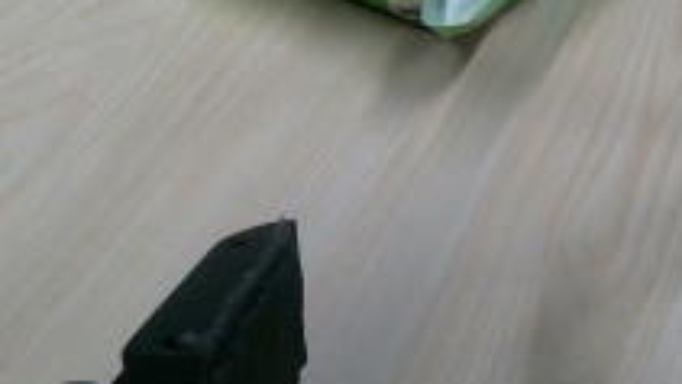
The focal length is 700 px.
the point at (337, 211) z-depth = 7.6 inches
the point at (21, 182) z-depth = 8.2 inches
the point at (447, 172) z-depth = 7.8 inches
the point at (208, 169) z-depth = 8.1 inches
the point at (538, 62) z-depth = 8.9 inches
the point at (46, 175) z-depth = 8.2 inches
